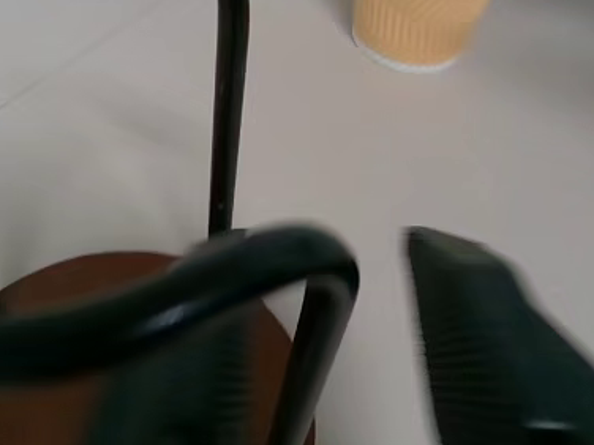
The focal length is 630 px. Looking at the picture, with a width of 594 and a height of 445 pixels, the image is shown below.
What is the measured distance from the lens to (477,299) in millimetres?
74

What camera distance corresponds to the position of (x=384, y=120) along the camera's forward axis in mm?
272

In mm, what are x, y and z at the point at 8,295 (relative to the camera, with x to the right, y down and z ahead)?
(-84, 22, 178)

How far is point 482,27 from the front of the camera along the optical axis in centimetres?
32.3

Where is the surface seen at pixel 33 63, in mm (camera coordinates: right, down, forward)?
(-117, -71, 268)

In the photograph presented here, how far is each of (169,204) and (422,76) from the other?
14.0 cm

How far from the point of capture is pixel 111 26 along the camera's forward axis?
0.292 meters

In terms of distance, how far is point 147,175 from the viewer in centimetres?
23.2

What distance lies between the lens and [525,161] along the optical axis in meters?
0.263

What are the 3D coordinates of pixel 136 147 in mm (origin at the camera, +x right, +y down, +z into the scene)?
(-63, -30, 241)

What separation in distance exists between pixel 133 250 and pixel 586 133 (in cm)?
20.1

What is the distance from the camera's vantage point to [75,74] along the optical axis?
26.6cm

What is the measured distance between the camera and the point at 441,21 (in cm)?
27.7

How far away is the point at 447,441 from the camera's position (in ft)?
0.261
